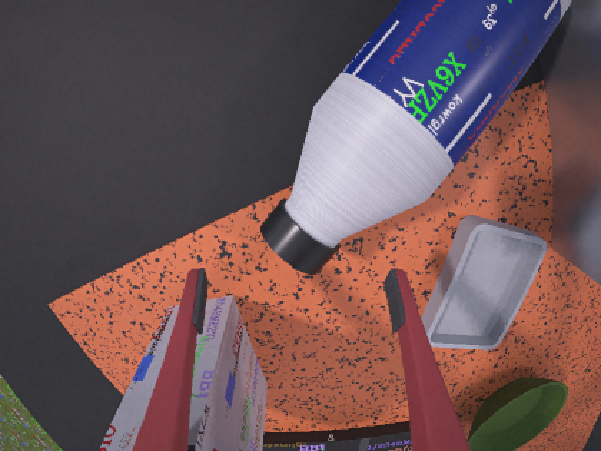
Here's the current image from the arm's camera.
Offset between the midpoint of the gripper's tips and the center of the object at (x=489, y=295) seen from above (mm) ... 114 millimeters
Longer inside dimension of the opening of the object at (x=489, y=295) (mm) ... 70 millimeters
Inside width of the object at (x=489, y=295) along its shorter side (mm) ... 53 millimeters
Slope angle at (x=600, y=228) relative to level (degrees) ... 90 degrees
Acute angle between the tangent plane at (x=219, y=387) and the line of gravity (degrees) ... 0 degrees
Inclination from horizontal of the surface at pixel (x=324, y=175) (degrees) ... 43 degrees
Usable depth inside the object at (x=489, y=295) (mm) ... 10 millimeters
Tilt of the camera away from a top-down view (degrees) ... 21 degrees
